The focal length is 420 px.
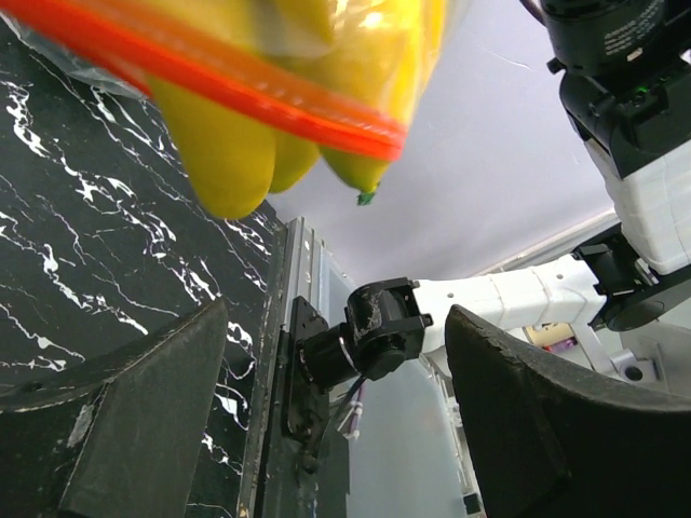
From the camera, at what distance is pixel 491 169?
661 millimetres

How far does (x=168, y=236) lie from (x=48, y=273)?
0.432 feet

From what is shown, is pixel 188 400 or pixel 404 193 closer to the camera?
pixel 188 400

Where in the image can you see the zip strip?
(227, 81)

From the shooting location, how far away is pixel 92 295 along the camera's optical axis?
29.1 centimetres

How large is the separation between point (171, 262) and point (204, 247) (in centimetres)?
6.1

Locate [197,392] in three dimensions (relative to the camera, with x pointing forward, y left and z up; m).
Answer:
(0.122, 0.041, -0.038)

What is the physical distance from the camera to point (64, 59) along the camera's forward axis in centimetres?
37.3

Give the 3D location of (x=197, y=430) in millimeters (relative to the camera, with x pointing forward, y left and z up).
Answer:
(122, 41, -49)

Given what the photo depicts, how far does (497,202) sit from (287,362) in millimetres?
449

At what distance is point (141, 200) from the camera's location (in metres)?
0.387

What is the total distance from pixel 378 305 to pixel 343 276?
13.34 inches

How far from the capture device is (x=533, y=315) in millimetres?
417

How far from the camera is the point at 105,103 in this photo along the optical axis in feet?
1.341

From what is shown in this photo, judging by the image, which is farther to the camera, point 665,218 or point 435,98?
point 435,98

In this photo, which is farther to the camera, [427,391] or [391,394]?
[427,391]

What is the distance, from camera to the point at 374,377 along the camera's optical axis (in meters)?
0.434

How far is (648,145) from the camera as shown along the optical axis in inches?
10.75
